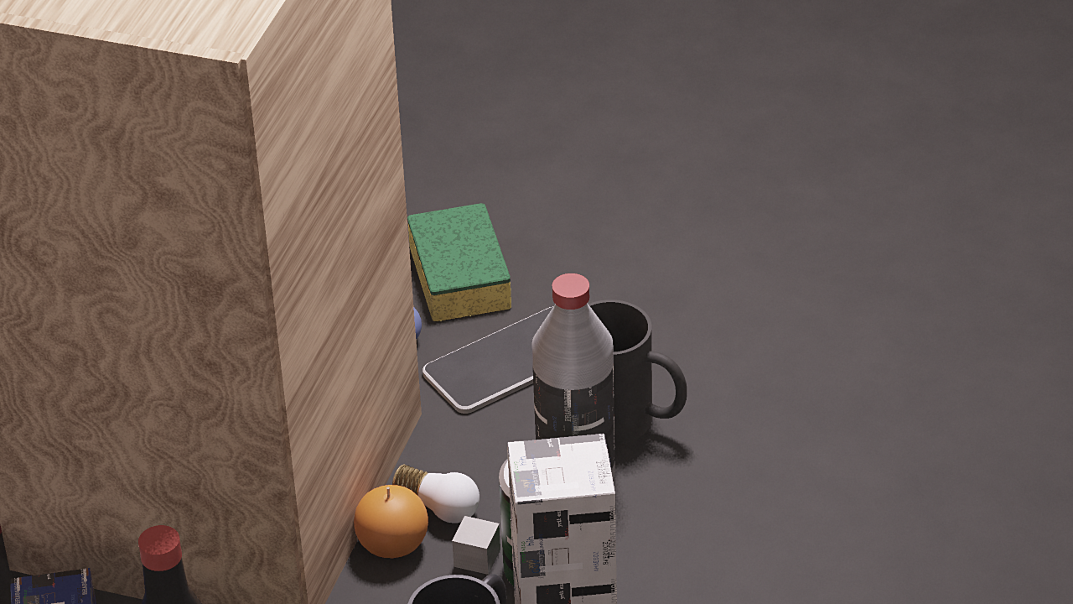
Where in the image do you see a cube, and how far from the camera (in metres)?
(476, 544), 2.420 metres

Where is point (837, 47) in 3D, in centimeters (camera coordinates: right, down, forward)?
(30.2, -25.6, 298.1)

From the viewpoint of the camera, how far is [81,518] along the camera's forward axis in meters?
2.384

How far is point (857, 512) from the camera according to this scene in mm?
2479

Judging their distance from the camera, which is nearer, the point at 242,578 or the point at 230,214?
the point at 230,214

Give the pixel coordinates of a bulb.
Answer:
(441, 492)

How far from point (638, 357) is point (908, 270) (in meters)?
0.344

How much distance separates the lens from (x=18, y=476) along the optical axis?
2376 millimetres

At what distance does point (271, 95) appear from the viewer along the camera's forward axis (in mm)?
2084

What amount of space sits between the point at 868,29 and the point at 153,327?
1.046 meters

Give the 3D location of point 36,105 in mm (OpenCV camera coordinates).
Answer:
(-355, -140, 2106)

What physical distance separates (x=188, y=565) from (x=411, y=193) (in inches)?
22.26

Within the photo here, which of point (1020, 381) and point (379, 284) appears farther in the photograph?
point (1020, 381)

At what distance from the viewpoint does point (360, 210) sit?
2321 mm

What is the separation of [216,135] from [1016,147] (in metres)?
1.037

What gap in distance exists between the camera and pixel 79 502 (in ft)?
7.782

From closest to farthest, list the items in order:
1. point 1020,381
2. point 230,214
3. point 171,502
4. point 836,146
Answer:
point 230,214
point 171,502
point 1020,381
point 836,146

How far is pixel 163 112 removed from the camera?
6.799 feet

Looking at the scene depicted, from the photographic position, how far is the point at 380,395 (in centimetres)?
245.9
